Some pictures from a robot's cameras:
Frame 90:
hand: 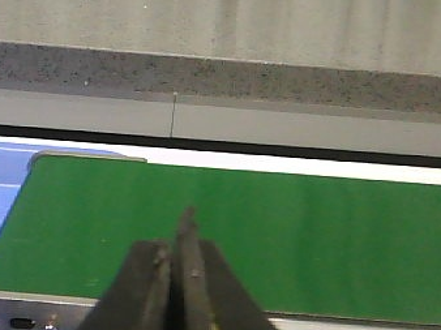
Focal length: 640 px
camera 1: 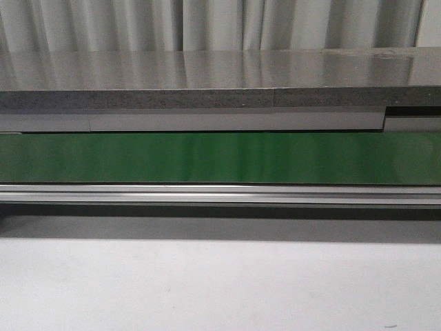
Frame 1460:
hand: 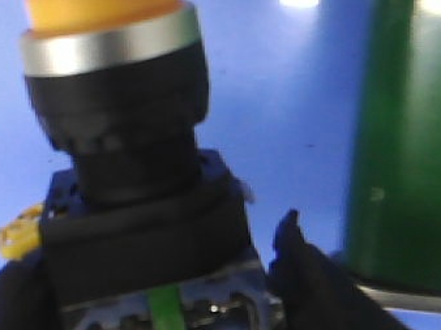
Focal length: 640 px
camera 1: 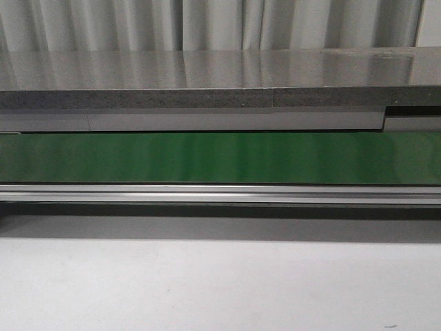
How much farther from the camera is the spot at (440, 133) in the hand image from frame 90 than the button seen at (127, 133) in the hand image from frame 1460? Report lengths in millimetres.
549 mm
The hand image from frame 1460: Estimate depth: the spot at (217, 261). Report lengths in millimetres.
107 mm
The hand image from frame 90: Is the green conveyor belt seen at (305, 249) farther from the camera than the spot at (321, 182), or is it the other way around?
The spot at (321, 182)
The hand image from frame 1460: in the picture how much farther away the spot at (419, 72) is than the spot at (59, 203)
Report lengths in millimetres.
49 mm
